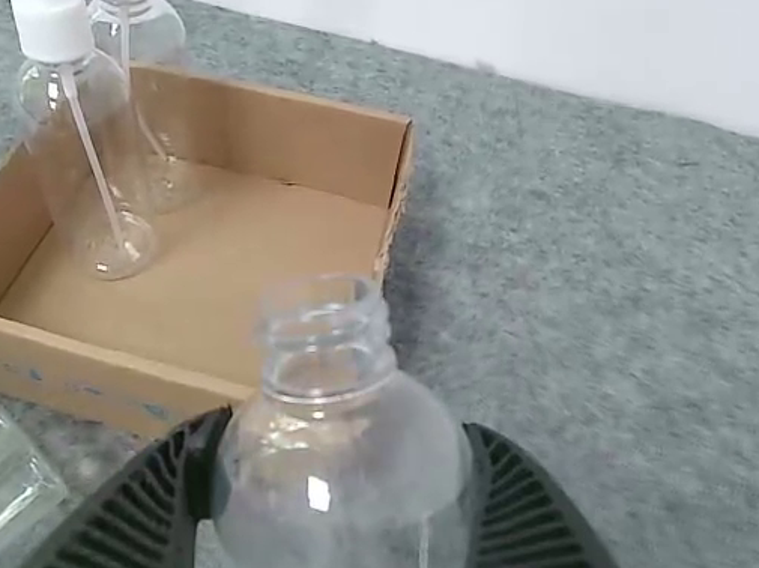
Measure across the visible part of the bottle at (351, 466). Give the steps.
Real size ≈ 4.2 cm
Endpoints: (217, 466), (471, 466)
Apparent size = 471 - 217 = 254 px
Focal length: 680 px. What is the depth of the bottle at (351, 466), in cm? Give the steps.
Distance = focal length * real size / apparent size = 680 * 4.2 / 254 = 11.2 cm
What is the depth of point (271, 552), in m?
0.11
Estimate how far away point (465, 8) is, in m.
0.41
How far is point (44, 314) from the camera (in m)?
0.29
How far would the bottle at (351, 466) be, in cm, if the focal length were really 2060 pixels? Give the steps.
Distance = focal length * real size / apparent size = 2060 * 4.2 / 254 = 34.1 cm
